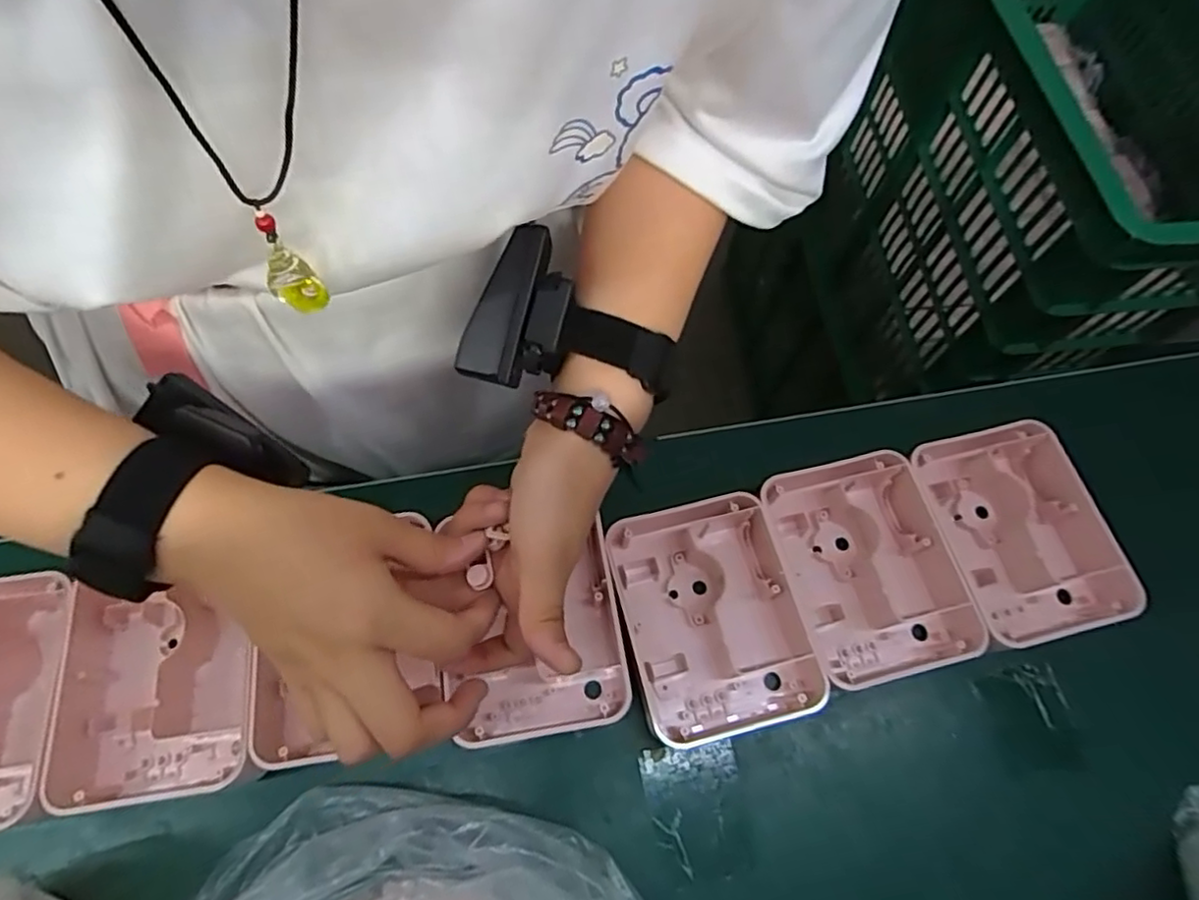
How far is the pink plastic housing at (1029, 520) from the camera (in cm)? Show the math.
Edges: (980, 431), (1079, 632)
Real size ≈ 14.2 cm
Size in the image = √((1079 - 980)² + (632 - 431)²) = 224 px
Focal length ≈ 650 px
Distance from the camera = focal length × real size / size in the image = 650 × 14.2 / 224 = 41.2 cm
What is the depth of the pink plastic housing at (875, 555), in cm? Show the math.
Edges: (829, 464), (913, 674)
Real size ≈ 13.9 cm
Size in the image = √((913 - 829)² + (674 - 464)²) = 226 px
Distance from the camera = focal length × real size / size in the image = 650 × 13.9 / 226 = 40.0 cm
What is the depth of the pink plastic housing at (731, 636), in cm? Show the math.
Edges: (684, 505), (747, 732)
Real size ≈ 13.9 cm
Size in the image = √((747 - 684)² + (732 - 505)²) = 236 px
Distance from the camera = focal length × real size / size in the image = 650 × 13.9 / 236 = 38.3 cm
